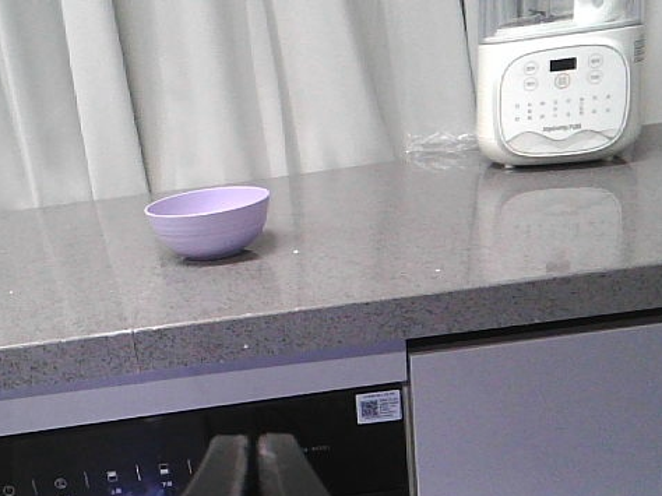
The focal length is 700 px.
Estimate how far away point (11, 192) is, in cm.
118.5
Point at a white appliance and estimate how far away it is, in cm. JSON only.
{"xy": [557, 83], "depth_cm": 87.3}
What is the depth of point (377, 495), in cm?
65.5
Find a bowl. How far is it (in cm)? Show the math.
Location: (207, 224)
Edge pixels: (154, 231), (266, 216)
Size in the image = √((266 − 154)² + (231 − 216)²) = 113 px
Actual size ≈ 11.6 cm
Depth = focal length × actual size ÷ size in the image = 700 × 11.6 ÷ 113 = 71.9 cm
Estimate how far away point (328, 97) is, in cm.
114.0
